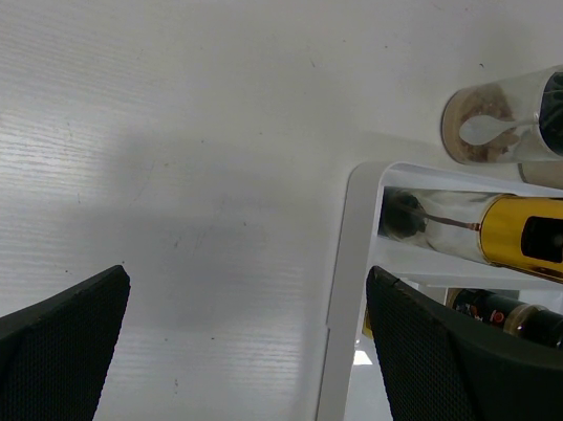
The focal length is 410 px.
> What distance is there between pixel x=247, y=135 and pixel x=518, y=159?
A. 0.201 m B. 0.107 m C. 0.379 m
A
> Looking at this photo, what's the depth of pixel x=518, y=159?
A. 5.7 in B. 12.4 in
B
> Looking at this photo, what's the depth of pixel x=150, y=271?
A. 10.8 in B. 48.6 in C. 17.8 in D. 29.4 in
A
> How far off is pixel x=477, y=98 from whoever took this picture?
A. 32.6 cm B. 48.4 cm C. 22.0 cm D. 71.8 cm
A
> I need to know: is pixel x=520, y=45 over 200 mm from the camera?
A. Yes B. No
A
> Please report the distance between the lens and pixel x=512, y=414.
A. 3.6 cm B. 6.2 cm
B
